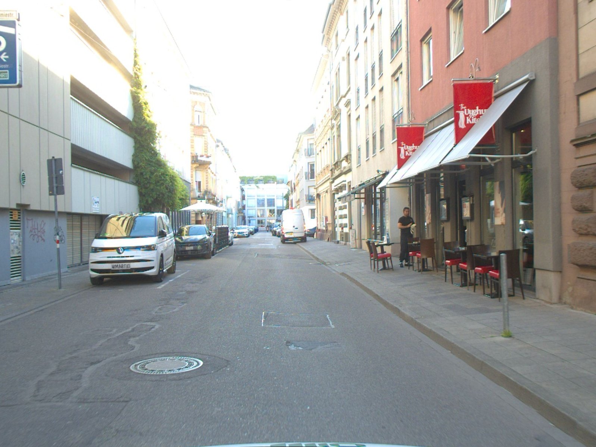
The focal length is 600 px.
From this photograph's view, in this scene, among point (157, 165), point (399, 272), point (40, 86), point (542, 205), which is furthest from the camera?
point (157, 165)

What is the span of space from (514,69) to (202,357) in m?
8.00

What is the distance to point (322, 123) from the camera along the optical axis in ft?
168

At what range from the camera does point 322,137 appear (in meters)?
50.0

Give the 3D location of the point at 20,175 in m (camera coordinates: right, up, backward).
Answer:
(-7.77, 1.28, -16.71)

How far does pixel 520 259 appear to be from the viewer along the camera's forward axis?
39.1 ft

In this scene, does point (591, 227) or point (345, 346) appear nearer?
point (345, 346)

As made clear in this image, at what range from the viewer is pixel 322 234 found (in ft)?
171

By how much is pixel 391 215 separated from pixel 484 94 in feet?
37.0

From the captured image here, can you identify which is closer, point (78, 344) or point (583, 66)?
point (78, 344)

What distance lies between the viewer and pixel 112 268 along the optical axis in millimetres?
15639

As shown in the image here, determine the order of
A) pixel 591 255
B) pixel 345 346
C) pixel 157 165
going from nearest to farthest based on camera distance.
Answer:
pixel 345 346 → pixel 591 255 → pixel 157 165

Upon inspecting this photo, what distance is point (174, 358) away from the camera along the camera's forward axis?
6.94 metres

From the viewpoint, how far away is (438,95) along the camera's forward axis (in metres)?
16.3

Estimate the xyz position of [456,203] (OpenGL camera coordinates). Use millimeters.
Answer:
(4067, 484, -15487)

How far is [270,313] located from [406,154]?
28.2 feet

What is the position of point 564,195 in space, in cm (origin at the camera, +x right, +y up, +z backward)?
(434, 43, -987)

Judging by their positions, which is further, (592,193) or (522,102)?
(522,102)

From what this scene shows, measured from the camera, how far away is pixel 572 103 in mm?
9581

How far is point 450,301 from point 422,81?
9.13 m

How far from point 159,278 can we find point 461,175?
27.5 ft

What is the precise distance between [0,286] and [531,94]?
13.5 meters

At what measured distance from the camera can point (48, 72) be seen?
19053 mm
